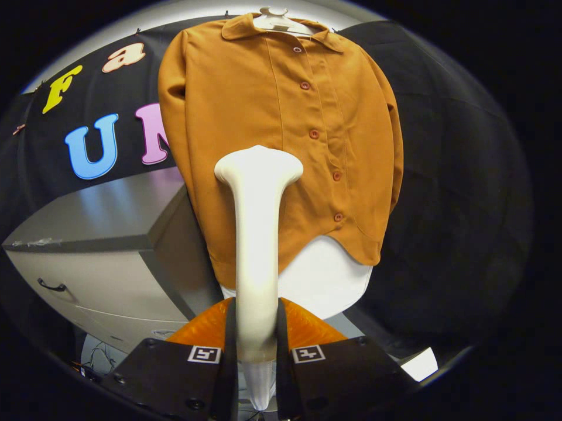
Depth to pixel <177, 220>, please. [mm]
Answer:
213mm
What depth does the camera see pixel <359, 235> at, in mm?
Answer:
348mm
How far into the scene is pixel <246, 97>, counting from the camera, in mm?
Answer:
230mm
If you measured from the camera, would pixel <363, 266> or pixel <185, 134> be closer?
Answer:
pixel <185, 134>
depth from camera for pixel <394, 241>
[mm]
Answer:
725mm
